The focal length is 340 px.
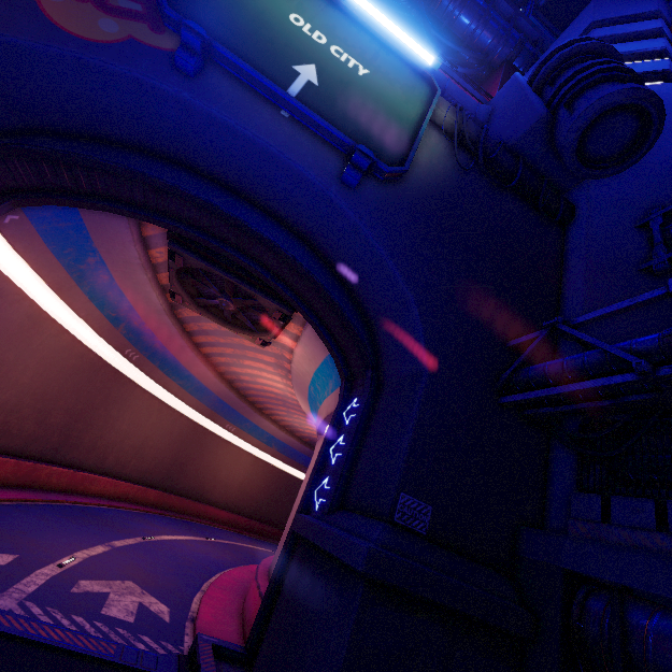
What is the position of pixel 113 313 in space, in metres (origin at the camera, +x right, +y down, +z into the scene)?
(-12.46, -1.26, 19.30)

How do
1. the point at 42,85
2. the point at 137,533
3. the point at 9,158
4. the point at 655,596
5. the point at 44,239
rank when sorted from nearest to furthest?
the point at 655,596 → the point at 42,85 → the point at 9,158 → the point at 44,239 → the point at 137,533

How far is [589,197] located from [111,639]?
2143 centimetres

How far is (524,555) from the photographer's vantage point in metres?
8.28

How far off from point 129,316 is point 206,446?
19068 millimetres

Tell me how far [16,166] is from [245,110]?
22.8 feet

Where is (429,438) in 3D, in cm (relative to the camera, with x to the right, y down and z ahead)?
(233, 254, 854)

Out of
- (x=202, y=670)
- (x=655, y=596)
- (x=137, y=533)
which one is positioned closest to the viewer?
(x=655, y=596)

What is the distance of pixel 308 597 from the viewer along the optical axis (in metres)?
7.89

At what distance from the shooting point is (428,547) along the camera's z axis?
24.6ft

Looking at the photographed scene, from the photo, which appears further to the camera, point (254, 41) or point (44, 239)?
point (44, 239)

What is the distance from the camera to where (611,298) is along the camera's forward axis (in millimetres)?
11471

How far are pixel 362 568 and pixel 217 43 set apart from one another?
12.4 meters

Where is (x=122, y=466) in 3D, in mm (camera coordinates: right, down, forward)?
(-16185, 9848, 25981)

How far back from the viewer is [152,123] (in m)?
9.68

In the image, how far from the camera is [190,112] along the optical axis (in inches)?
364

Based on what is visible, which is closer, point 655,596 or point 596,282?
point 655,596

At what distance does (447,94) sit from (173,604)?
2429 centimetres

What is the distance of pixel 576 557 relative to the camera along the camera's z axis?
7.29 meters

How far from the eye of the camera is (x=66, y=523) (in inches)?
623

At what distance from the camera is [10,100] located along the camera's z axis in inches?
337

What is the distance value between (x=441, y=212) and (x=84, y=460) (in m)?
26.0

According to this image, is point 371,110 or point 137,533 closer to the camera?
point 371,110
